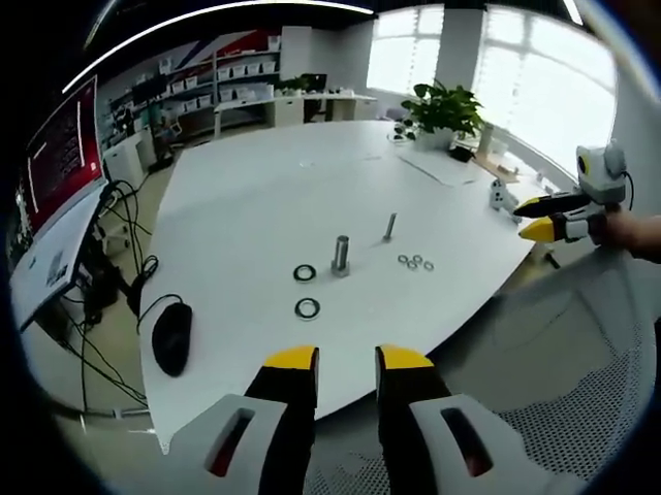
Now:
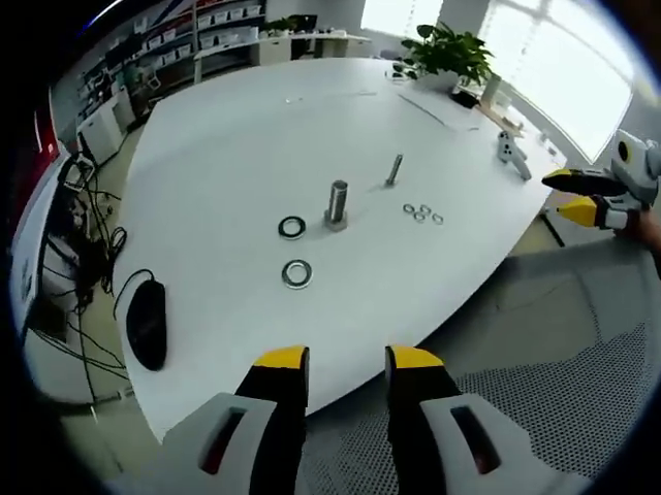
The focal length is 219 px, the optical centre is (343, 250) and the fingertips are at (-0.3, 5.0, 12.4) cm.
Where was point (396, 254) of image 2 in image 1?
[391, 295]
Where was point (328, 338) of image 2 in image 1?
[333, 361]
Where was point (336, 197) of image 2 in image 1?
[340, 249]
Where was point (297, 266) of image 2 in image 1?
[307, 303]
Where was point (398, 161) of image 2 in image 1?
[392, 218]
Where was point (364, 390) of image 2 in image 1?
[362, 405]
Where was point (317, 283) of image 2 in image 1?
[324, 316]
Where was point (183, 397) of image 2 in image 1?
[195, 401]
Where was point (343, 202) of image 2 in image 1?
[345, 253]
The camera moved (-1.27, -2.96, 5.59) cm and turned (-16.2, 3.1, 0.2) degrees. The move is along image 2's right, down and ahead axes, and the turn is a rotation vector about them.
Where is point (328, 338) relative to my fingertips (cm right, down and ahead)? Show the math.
In image 1: (333, 361)
Lens distortion: too large to triangulate
Depth: about 21.3 cm
Right of the camera: about -1.5 cm
Down from the camera: about 9.1 cm
From the fingertips = (right, down, depth) - fingertips = (-1.5, 9.1, 21.3) - (-0.3, 5.0, 12.4) = (-1.2, 4.1, 8.9) cm
If I closed now, would that point be between the fingertips? no
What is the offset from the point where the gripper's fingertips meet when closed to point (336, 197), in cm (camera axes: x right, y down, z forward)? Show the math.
In image 1: (340, 249)
Lens distortion: small
With the camera's turn undone = (340, 249) rotated by (16.2, -3.1, -0.2) degrees = (328, 185)
Disparity in y = 185 - 197 = -12 px
Pixels from centre = 185 - 250 = -65 px
Depth = (focal length * move down - pixels from centre * move ahead) / disparity = (219 * (-2.96) - (-65) * 5.59) / (-12) = (-648.24 - (-363.35)) / (-12) = -284.89 / (-12) = 23.7 cm
Right of the camera: about -0.9 cm
Down from the camera: about -5.9 cm
From the fingertips = (right, down, depth) - fingertips = (-0.9, -5.9, 23.7) - (-0.3, 5.0, 12.4) = (-0.6, -10.9, 11.3) cm
If I closed now, would that point be between the fingertips? no
